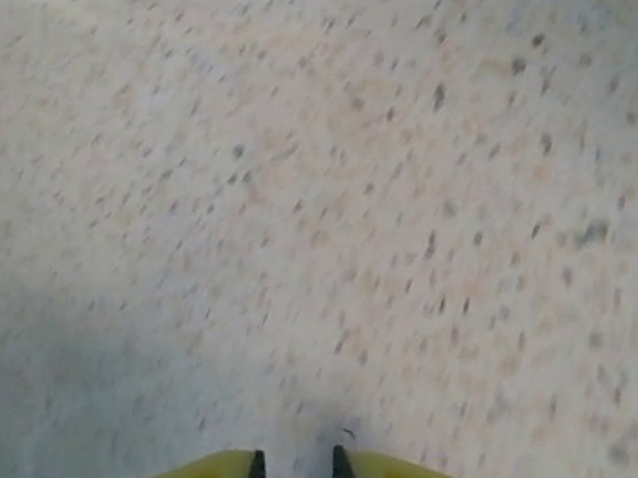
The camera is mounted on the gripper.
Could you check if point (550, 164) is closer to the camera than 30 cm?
yes
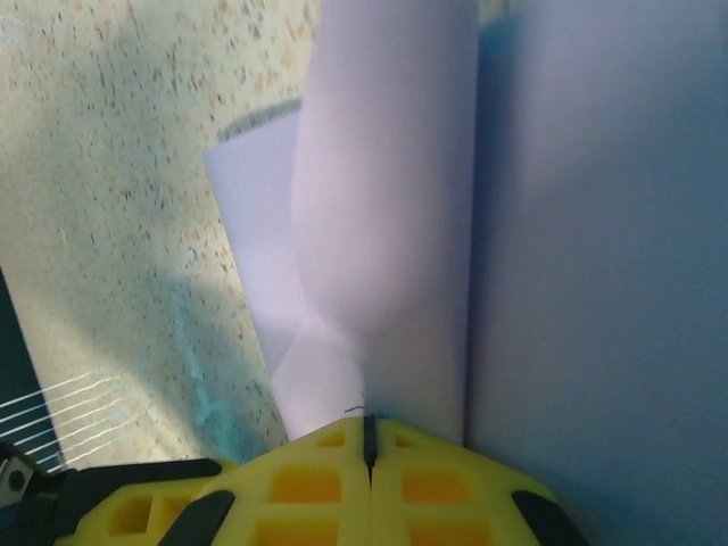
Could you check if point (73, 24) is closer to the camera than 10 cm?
no
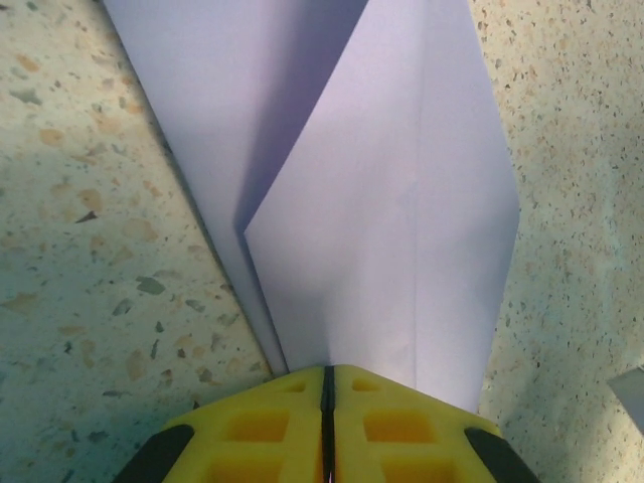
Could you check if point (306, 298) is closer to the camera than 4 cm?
no
